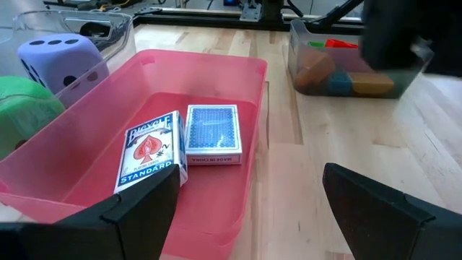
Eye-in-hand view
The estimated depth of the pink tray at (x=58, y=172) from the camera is 21.7 centimeters.
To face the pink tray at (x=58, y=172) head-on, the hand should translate 17.4 centimeters to the left and 5.5 centimeters down.
